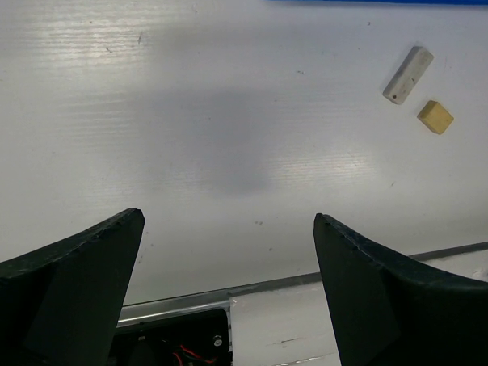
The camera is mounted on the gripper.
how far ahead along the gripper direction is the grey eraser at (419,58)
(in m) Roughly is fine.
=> The grey eraser at (419,58) is 0.21 m ahead.
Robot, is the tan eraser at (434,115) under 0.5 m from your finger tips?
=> yes
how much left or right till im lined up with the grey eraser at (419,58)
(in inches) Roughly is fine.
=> For the grey eraser at (419,58): 7 in right.
